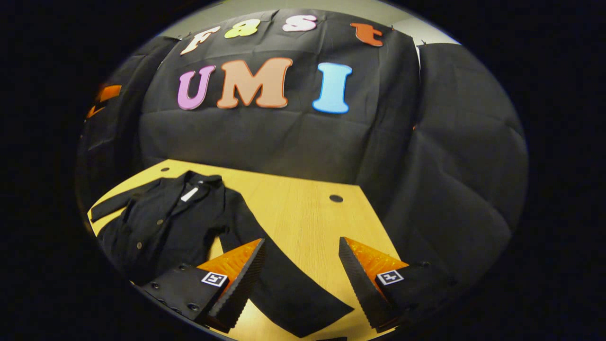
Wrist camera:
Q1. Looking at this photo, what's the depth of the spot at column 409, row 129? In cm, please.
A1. about 68.8 cm

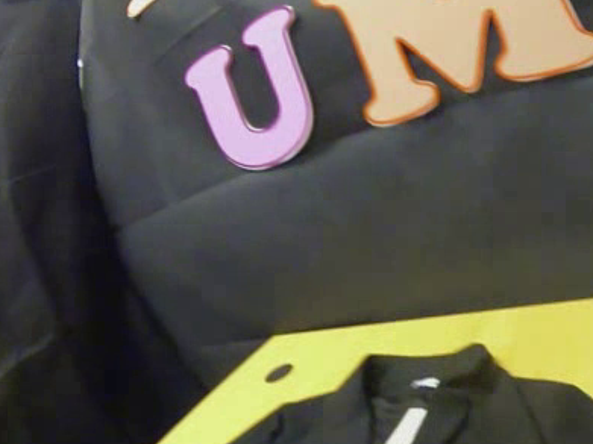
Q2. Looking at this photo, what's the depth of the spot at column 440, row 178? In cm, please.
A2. about 72.8 cm

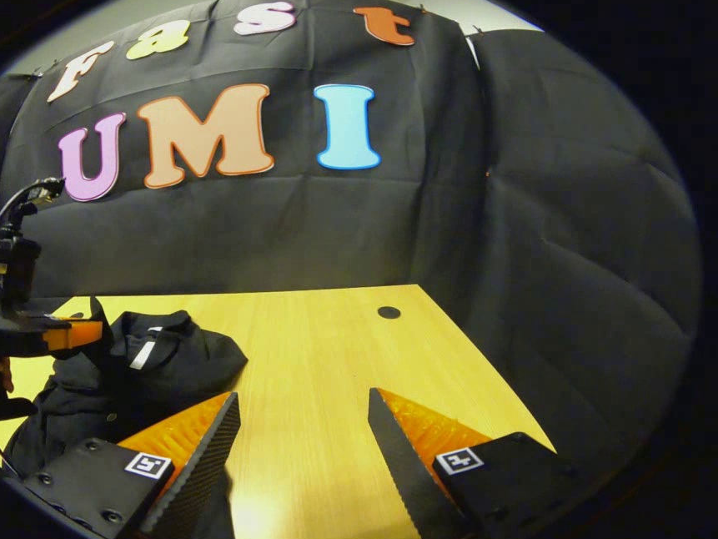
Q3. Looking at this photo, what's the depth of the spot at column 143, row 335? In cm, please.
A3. about 42.3 cm

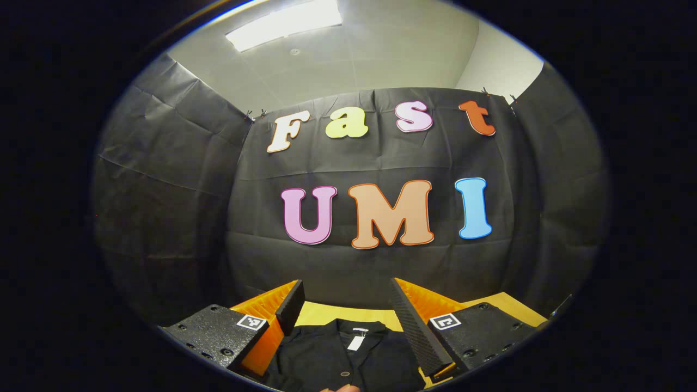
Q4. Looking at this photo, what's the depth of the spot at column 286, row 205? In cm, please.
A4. about 78.8 cm

